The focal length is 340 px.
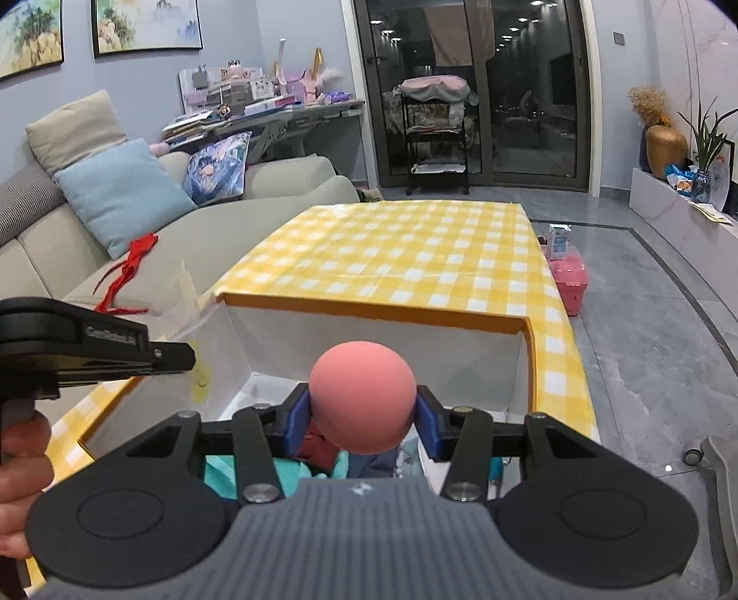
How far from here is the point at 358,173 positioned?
2.42 meters

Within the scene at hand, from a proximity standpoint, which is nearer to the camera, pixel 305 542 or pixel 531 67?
pixel 305 542

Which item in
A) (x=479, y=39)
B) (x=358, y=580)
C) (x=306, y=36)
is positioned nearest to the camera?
(x=358, y=580)

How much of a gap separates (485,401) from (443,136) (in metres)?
2.17

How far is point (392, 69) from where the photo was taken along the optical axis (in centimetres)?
201.9

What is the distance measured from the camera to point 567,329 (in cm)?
38.0

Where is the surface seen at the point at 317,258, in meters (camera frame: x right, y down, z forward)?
(-0.086, -0.096, 0.631)

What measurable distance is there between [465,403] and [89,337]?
0.939 feet

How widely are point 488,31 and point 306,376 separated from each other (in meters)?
2.54

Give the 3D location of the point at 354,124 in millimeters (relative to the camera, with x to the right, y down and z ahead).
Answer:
(-71, -1330, 2212)

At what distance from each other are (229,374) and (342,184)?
3.606ft

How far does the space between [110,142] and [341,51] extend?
1715 millimetres

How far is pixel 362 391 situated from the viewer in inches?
4.66

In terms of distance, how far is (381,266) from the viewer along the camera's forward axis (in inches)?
22.55

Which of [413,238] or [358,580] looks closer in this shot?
[358,580]

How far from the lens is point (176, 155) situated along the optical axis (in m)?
1.30

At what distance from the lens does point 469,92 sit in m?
1.83

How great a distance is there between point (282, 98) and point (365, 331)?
139.3cm

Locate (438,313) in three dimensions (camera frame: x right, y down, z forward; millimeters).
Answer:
(56, 2, 258)

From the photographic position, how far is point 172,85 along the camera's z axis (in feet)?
4.30

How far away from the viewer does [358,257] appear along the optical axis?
0.61 metres

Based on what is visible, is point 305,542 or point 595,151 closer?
point 305,542

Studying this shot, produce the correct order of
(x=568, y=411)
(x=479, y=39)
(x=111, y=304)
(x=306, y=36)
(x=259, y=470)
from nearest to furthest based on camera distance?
(x=259, y=470) → (x=568, y=411) → (x=111, y=304) → (x=479, y=39) → (x=306, y=36)
